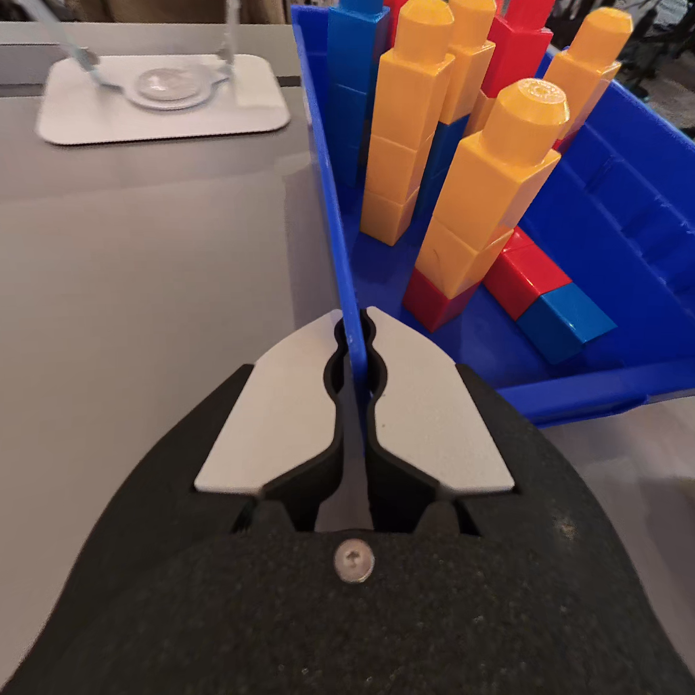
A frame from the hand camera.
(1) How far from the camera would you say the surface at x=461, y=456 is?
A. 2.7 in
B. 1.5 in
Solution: A
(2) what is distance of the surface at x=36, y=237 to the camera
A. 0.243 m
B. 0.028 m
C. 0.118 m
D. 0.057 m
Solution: A
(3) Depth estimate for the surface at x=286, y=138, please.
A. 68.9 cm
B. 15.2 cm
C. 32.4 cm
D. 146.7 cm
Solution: C
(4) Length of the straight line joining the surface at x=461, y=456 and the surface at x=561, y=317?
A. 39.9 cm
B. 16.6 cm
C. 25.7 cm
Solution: B
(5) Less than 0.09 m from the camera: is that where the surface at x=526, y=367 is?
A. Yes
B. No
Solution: B
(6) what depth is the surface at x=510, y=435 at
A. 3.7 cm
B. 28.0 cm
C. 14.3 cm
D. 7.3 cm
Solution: D
